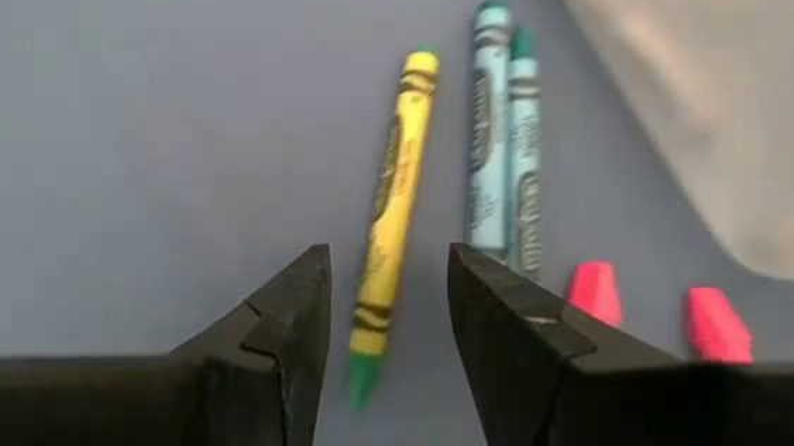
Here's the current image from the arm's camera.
<question>Camera distance of the yellow crayon near (395, 178), in cm? Tell me briefly.</question>
<answer>In this image, the depth of the yellow crayon near (395, 178) is roughly 11.5 cm.</answer>
<question>aim check on the yellow crayon near (395, 178), tolerance 4 cm
Write 1 for yes and 0 for no.</question>
<answer>1</answer>
